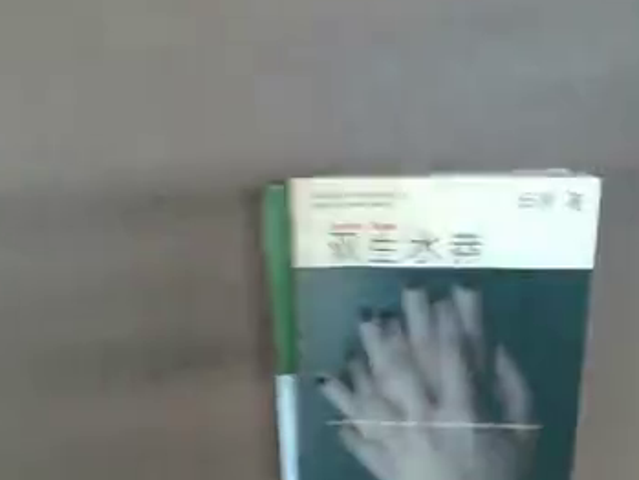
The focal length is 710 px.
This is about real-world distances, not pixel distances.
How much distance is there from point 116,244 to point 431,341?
0.694 ft

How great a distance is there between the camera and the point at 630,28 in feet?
1.438

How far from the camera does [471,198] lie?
1.296 feet

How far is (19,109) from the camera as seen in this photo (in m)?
0.450

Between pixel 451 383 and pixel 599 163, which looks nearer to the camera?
pixel 451 383

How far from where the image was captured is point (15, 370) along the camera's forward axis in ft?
1.556

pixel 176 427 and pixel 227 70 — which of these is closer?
pixel 227 70

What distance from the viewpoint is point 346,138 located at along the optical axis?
1.480 ft

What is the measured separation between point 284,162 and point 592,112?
18.9cm

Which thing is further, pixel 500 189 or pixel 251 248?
pixel 251 248

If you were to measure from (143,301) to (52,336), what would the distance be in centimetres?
7.0

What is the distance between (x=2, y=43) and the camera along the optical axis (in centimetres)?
44.5

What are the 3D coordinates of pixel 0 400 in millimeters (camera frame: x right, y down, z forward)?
(-223, 112, 477)

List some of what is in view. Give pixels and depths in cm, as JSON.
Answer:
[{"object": "green-and-white book", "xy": [282, 310], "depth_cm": 42.6}]

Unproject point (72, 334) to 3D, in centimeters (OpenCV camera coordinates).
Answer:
(-16.8, 6.4, 47.0)

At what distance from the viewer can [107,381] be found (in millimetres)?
474

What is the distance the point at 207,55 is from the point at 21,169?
0.464 ft

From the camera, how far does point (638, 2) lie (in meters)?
0.436
